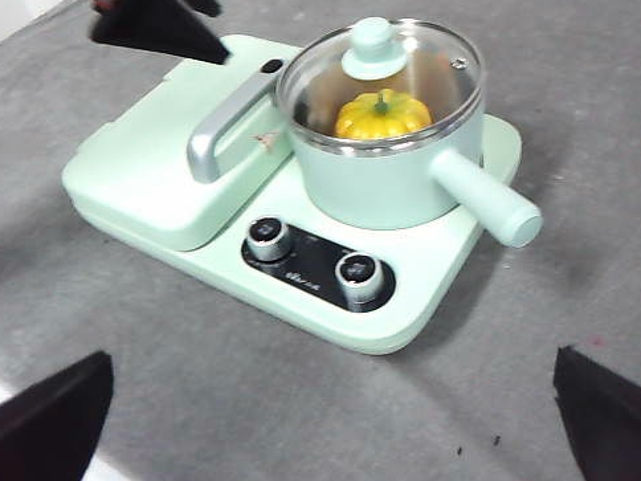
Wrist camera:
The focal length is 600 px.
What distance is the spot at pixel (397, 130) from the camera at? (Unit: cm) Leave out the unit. 47.3
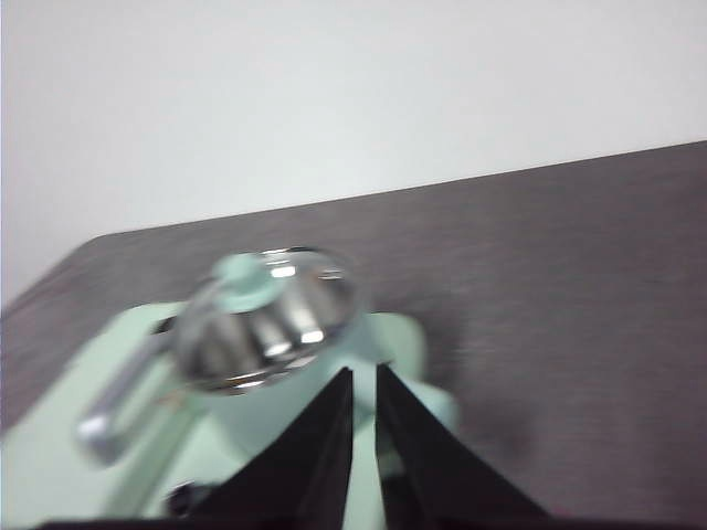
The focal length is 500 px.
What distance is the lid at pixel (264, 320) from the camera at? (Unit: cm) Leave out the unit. 37.8
